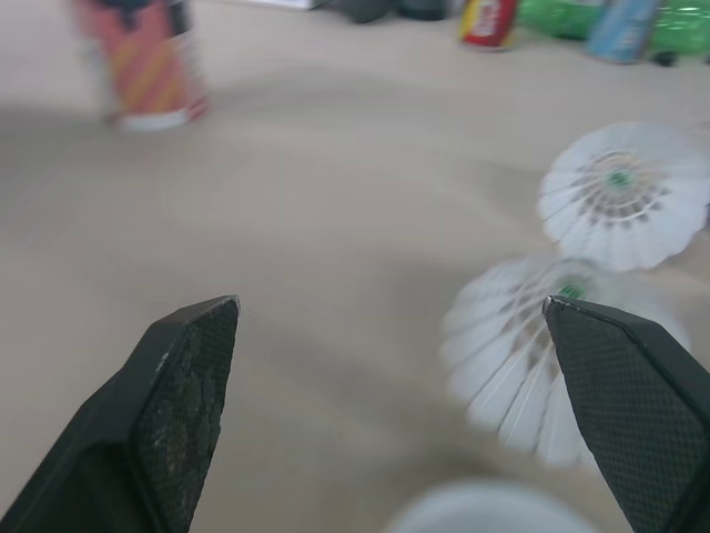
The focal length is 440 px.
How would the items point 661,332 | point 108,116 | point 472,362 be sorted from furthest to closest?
1. point 108,116
2. point 472,362
3. point 661,332

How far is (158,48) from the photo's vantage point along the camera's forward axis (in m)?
0.26

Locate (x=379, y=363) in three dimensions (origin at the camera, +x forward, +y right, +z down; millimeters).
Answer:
(147, 9, 32)

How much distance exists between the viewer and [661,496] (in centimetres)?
6.3

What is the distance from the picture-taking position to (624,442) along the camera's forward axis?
0.235ft

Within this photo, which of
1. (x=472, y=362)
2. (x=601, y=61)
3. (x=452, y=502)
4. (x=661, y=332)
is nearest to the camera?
(x=661, y=332)

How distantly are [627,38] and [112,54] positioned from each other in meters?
0.46

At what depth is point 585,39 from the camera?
0.44m

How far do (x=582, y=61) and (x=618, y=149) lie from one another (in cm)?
28.2

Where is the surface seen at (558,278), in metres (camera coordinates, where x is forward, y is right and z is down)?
(0.182, 0.086, 0.004)

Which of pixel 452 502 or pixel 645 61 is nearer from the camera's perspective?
pixel 452 502

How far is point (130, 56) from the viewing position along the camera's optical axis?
0.25 meters

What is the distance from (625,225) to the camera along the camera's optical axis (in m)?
0.20

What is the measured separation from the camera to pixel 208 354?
0.08 meters

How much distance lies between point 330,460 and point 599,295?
127mm

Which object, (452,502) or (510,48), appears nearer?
(452,502)

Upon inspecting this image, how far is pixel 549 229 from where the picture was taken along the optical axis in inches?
8.32

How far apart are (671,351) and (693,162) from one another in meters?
0.18

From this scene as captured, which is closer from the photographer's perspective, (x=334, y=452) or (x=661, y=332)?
(x=661, y=332)

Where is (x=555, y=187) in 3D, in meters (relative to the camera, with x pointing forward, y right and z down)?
(0.222, 0.104, -0.042)

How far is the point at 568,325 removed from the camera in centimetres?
9.3

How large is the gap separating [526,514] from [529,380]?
4.4 cm

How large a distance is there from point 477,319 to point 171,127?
239 millimetres
